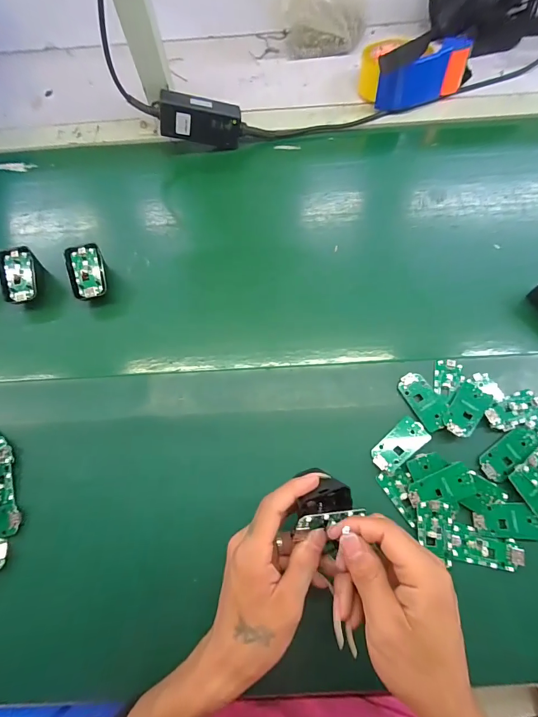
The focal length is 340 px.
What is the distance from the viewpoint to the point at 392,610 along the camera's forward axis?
0.724ft

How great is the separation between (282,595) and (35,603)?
261 millimetres

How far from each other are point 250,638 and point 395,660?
0.307ft

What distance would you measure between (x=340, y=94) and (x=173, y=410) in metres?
0.58

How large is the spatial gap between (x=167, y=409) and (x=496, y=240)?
47.7 cm

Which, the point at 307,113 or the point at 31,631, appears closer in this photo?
the point at 31,631

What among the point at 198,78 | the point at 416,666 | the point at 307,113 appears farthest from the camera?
the point at 198,78

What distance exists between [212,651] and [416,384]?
30.0 centimetres

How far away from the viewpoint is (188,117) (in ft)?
1.61

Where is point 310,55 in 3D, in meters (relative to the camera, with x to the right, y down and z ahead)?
(0.076, -0.554, 0.619)

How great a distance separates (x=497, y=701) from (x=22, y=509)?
1.22 meters

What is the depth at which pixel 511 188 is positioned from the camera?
48.9cm

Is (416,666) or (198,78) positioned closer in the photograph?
(416,666)

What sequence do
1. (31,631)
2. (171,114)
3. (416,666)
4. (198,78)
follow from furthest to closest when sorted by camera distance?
1. (198,78)
2. (171,114)
3. (31,631)
4. (416,666)

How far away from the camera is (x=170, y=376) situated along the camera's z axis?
15.24 inches

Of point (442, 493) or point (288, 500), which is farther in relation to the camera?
point (442, 493)

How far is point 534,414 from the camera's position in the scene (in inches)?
14.08

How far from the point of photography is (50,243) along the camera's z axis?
47.7 centimetres

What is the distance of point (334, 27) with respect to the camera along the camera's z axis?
0.59 m

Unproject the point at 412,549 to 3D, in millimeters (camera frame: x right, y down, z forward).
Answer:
(97, 129, 229)

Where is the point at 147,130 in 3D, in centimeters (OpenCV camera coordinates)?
(-19.9, -37.6, 55.8)

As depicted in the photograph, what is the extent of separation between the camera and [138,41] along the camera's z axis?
0.44 meters

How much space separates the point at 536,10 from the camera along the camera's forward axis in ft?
2.01
